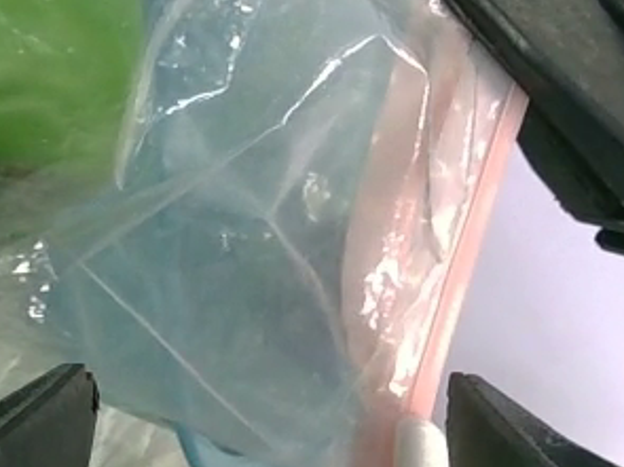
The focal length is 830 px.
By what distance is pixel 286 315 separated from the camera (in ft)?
0.540

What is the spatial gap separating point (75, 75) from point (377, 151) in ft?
0.203

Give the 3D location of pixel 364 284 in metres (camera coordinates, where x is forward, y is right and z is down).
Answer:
(0.164, 0.010, 0.010)

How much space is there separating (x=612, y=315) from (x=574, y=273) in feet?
0.150

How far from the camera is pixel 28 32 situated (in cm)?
11.9

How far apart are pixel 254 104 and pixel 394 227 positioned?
1.45 inches

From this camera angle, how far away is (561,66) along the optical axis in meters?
0.166

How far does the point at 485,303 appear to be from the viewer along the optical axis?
0.713 meters

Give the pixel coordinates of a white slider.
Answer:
[421,457]

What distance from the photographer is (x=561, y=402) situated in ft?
2.254

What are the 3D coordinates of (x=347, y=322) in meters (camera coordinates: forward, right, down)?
(0.163, 0.007, 0.018)

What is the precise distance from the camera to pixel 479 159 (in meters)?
0.167

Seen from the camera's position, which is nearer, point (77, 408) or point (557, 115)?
point (77, 408)

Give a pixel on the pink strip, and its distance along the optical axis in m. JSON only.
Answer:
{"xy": [474, 199], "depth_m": 0.166}

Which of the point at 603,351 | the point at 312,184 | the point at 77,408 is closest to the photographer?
the point at 77,408

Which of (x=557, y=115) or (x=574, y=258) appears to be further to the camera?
(x=574, y=258)

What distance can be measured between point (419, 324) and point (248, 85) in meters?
0.057

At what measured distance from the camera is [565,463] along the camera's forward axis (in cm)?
9.8

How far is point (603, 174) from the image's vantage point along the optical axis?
0.179 meters
